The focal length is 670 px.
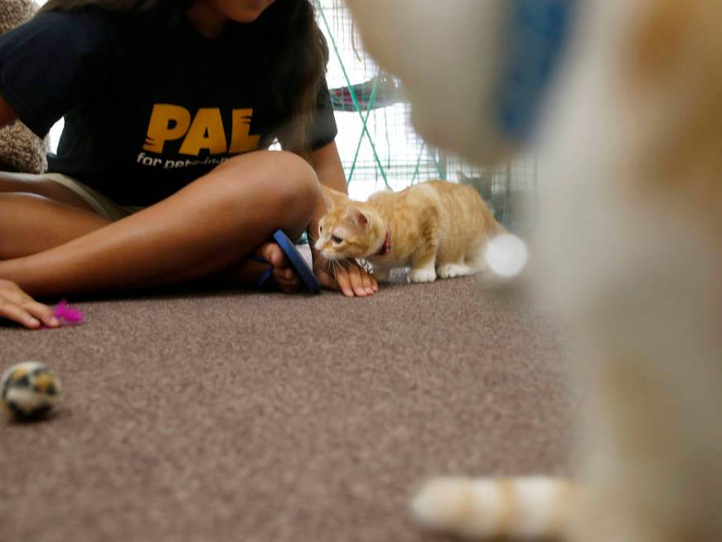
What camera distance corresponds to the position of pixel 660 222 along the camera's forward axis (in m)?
0.23

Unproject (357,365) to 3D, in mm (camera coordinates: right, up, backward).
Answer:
(-3, -95, -675)

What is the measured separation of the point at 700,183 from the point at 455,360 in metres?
0.47

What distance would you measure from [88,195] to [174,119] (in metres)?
0.24

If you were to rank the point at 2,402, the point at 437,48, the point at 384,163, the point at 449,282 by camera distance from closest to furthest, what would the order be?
the point at 437,48, the point at 2,402, the point at 384,163, the point at 449,282

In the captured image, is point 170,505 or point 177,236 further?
point 177,236

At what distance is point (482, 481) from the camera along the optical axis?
1.16 feet

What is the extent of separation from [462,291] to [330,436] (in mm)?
745

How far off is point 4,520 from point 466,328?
1.89 ft

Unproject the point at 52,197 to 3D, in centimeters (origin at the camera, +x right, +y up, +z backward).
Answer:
(-54, 13, -119)

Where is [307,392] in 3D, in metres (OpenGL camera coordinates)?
(-0.05, -0.11, -0.59)

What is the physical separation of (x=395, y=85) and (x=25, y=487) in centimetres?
34

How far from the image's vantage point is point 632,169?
231 millimetres

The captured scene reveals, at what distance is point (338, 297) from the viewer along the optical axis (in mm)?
1161

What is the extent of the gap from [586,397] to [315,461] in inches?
8.5

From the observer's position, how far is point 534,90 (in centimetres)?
25

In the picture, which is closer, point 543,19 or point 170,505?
point 543,19

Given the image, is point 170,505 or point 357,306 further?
point 357,306

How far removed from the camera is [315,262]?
1376 mm

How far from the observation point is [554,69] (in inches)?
9.6

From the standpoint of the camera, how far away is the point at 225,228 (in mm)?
1098

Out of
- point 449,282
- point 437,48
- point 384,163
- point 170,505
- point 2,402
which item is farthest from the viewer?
point 449,282

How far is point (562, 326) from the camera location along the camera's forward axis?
0.99 feet
